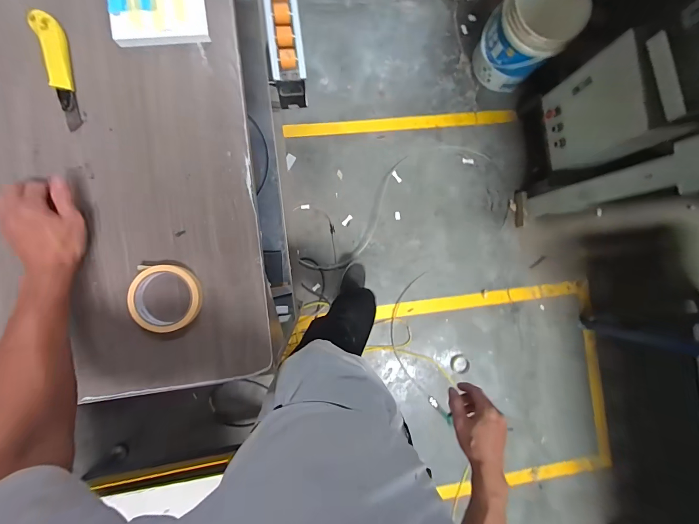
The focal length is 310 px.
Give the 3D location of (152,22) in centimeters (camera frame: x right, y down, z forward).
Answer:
(-29.3, -35.7, 46.4)

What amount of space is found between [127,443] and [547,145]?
215.5 centimetres

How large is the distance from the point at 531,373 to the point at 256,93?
162.7 centimetres

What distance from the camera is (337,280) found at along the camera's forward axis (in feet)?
4.636

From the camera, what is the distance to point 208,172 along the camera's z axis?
0.492 m

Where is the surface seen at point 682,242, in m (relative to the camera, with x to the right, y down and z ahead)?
(1.711, -0.101, 1.605)

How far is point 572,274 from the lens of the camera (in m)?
1.561

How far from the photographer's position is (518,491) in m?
1.460

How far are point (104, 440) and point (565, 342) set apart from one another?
6.647ft

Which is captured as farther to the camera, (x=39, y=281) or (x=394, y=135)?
(x=394, y=135)

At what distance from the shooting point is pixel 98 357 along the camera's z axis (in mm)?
468

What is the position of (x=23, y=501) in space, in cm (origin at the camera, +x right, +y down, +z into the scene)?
(-23.3, 17.2, 22.4)

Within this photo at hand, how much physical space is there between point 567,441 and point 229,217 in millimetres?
1815

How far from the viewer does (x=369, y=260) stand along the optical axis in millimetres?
1385

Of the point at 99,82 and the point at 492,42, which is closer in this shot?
the point at 99,82

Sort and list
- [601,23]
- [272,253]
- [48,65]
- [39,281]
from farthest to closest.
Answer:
[601,23] → [272,253] → [48,65] → [39,281]

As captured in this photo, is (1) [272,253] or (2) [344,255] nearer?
(1) [272,253]

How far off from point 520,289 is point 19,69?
1.722 m

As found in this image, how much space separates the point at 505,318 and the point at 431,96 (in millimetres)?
1128

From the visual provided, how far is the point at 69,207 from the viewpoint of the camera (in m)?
0.426

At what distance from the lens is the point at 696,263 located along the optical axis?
1540 mm

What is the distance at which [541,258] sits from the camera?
1.565 meters

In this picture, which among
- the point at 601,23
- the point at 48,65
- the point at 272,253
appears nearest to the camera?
the point at 48,65
